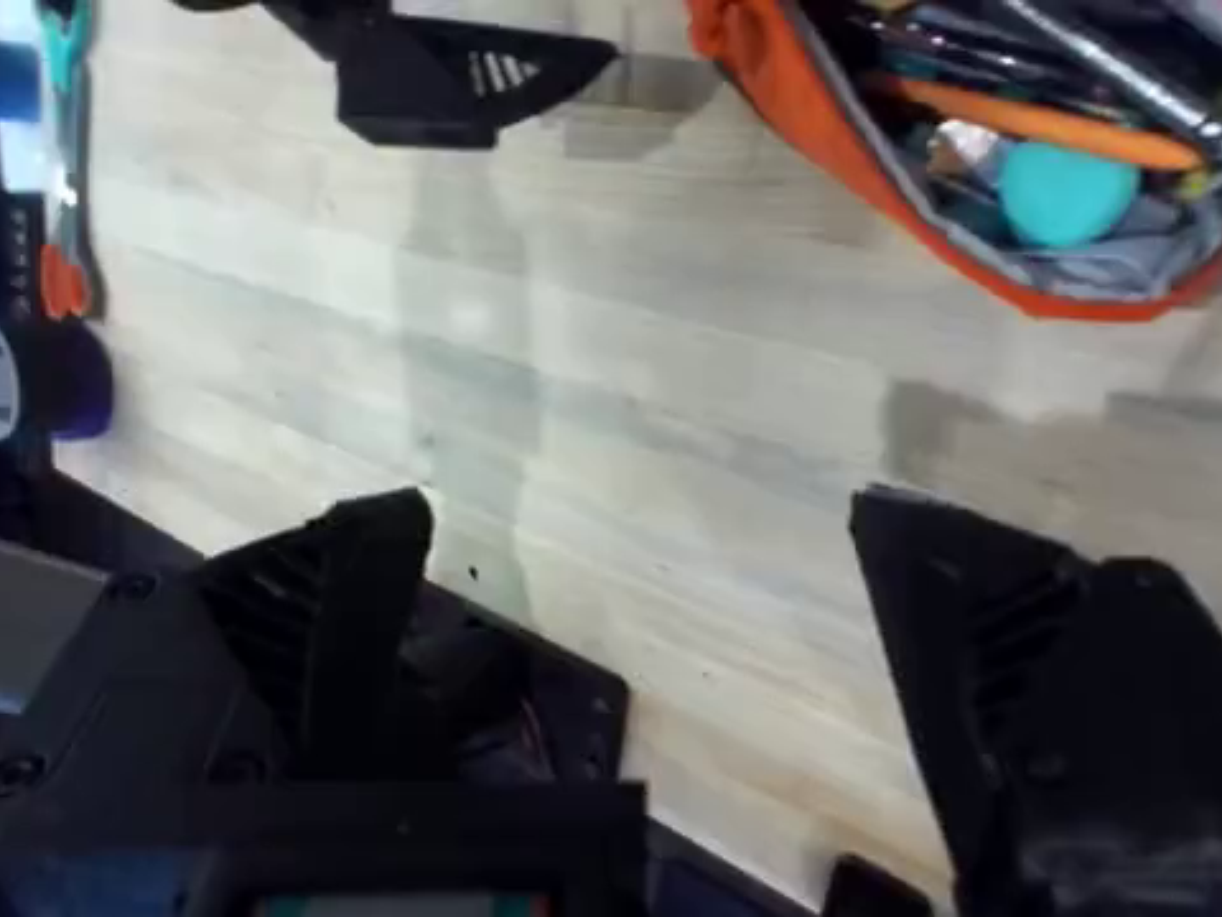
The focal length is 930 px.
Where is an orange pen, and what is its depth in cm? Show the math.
Position in the image: (1029, 118)
Endpoints: (895, 89), (1200, 162)
Size in pixels = sqrt((1200 - 895)**2 + (162 - 89)**2) = 314 px
True size ~ 10.0 cm
Distance from the camera = focal length * true size / size in pixels = 930 * 10.0 / 314 = 29.6 cm
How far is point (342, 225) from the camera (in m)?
0.57
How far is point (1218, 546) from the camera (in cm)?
33.2
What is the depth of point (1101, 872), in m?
0.10
